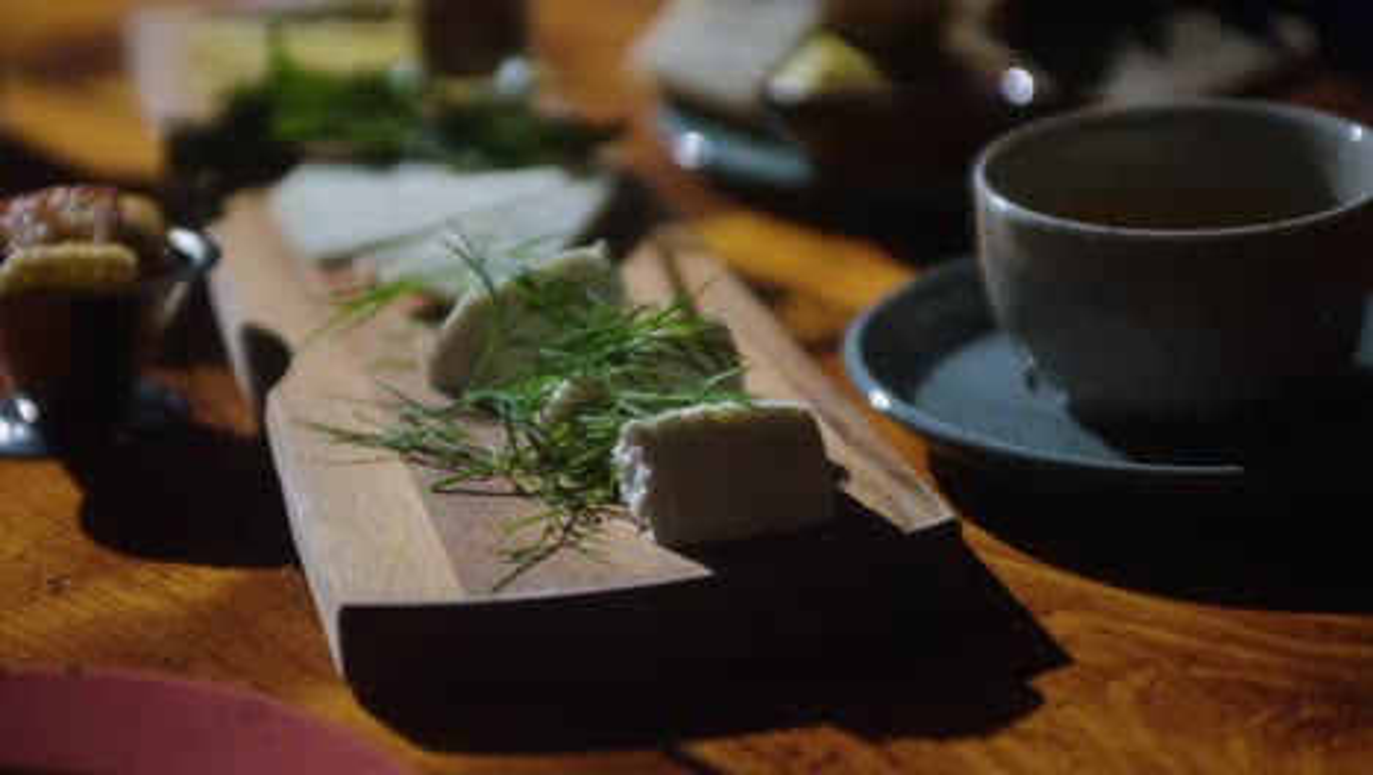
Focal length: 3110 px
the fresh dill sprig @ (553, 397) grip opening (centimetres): 7.4
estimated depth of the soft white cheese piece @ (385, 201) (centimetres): 84.6
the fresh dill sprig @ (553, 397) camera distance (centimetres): 66.8
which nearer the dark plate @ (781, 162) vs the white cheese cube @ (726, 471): white cheese cube
